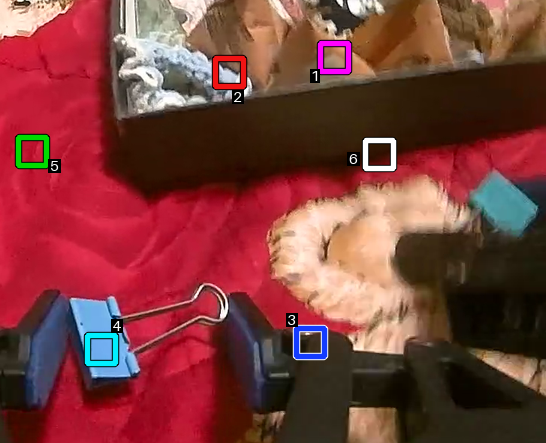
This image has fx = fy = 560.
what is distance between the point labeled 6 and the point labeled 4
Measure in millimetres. 138
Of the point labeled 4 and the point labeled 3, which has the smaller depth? point labeled 3
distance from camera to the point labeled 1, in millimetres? 210
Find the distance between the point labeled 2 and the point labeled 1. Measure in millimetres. 53
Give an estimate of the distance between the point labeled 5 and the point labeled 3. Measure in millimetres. 168
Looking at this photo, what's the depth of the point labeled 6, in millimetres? 230
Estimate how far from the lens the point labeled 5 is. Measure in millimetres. 223
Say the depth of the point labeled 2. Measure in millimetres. 240
